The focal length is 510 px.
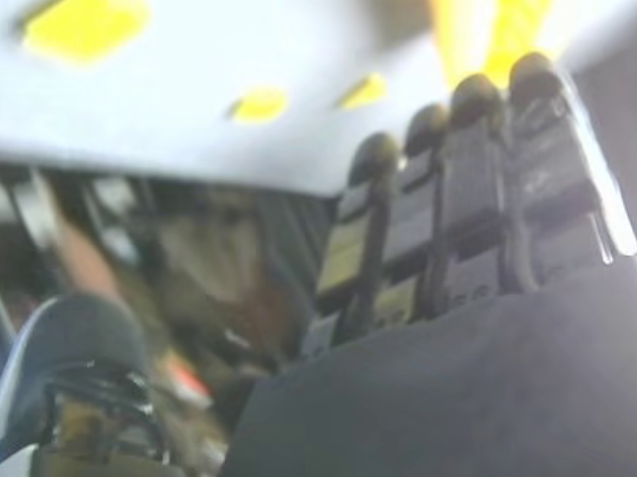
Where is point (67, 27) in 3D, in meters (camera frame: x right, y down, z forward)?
(-0.108, -0.092, 0.240)

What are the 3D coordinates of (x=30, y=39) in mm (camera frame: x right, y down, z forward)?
(-126, -88, 245)

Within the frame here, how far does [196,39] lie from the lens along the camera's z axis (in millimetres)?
298

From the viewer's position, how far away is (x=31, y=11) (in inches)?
9.17

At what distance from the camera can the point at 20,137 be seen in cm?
30.6

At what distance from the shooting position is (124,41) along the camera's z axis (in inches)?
10.73

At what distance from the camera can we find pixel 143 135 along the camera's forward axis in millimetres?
365

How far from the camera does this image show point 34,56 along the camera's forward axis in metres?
0.26

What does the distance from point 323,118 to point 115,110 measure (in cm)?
20.2

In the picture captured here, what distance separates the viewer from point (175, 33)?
0.935 ft

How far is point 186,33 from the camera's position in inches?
11.38

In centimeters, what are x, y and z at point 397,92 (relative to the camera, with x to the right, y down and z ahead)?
(7.8, -14.5, 50.1)

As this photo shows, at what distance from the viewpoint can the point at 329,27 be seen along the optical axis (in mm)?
344
